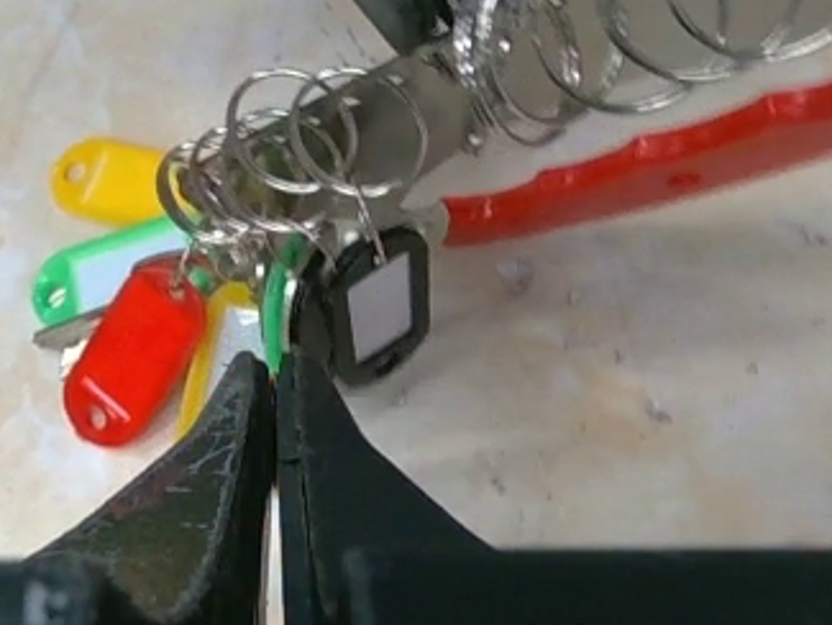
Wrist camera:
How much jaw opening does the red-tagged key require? 2.1 centimetres.
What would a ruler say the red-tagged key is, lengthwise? 4.2 centimetres.
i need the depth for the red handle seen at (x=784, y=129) 16.1 centimetres.
